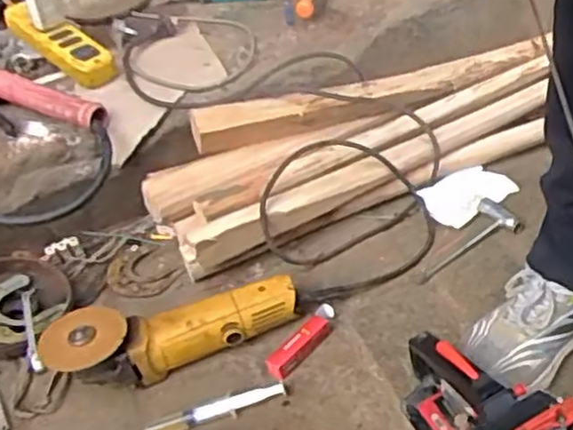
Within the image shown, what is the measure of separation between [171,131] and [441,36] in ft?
1.48

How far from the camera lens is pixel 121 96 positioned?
110.2 cm

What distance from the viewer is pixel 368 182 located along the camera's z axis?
997mm

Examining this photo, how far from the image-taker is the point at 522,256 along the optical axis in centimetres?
90.8

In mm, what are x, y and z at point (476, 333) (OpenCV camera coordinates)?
(211, 131, 747)

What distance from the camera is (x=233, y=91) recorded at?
1.09 m

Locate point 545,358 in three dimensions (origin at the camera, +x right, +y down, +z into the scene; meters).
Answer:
(0.276, 0.152, 0.704)

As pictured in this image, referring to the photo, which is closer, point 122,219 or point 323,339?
point 323,339

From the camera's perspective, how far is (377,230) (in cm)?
100.6

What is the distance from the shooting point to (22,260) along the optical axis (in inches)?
42.28

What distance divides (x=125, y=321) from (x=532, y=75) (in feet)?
2.35

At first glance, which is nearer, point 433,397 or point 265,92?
point 433,397

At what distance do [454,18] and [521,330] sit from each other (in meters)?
0.64

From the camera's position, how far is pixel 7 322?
3.309 feet

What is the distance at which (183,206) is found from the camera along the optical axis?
1.03m

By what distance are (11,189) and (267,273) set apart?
14.24 inches

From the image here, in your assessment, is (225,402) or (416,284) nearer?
(225,402)

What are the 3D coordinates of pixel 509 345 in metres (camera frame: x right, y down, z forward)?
(0.235, 0.136, 0.701)

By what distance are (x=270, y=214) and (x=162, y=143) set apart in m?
0.22

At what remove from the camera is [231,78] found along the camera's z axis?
1.11 metres

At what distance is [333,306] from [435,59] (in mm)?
481

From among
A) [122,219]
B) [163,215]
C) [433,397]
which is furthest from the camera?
[122,219]

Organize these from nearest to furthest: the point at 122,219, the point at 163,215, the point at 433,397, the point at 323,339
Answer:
1. the point at 433,397
2. the point at 323,339
3. the point at 163,215
4. the point at 122,219
